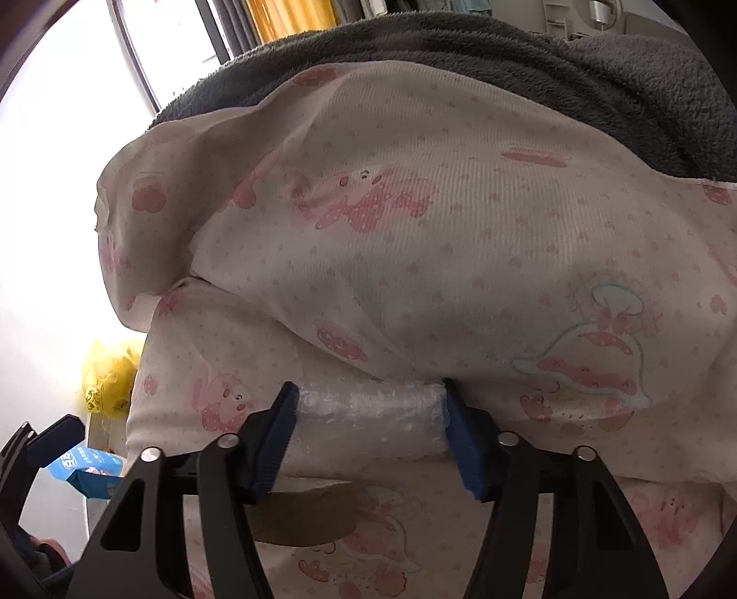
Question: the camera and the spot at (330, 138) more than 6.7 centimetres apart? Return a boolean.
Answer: true

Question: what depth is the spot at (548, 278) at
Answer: 7.1 centimetres

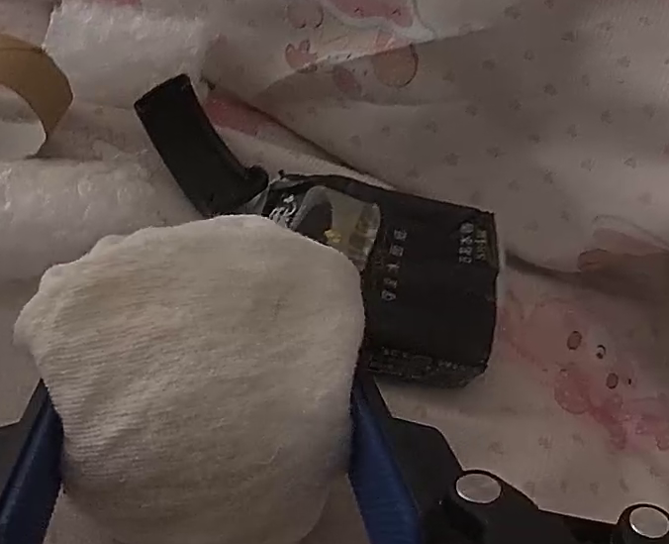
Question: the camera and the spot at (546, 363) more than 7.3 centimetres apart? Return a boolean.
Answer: true

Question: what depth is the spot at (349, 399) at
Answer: 11.1 centimetres

